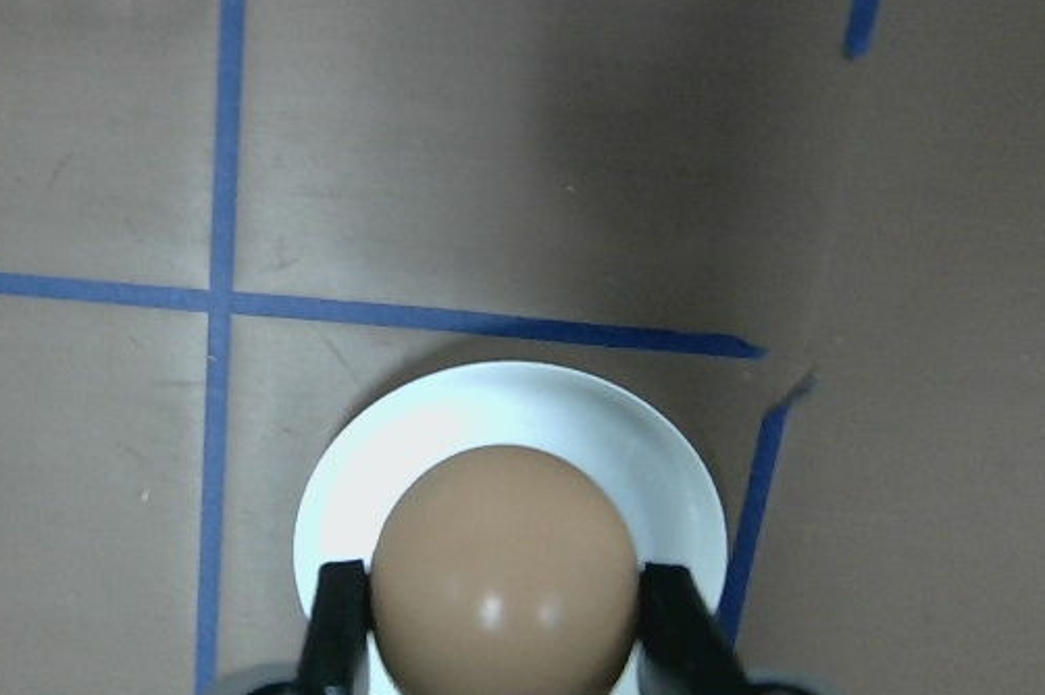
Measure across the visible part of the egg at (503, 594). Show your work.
Physical span ≈ 3.9 cm
Opposite edges: (371, 594), (635, 594)
Span in the image = 635 − 371 = 264 px
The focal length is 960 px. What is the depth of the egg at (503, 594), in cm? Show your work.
Distance from the camera = focal length × physical span ÷ span in the image = 960 × 3.9 ÷ 264 = 14.2 cm
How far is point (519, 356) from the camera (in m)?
0.403
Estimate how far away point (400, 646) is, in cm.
13.9
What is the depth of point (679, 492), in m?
0.406
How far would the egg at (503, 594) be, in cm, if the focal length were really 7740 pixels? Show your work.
Distance from the camera = focal length × physical span ÷ span in the image = 7740 × 3.9 ÷ 264 = 114.3 cm
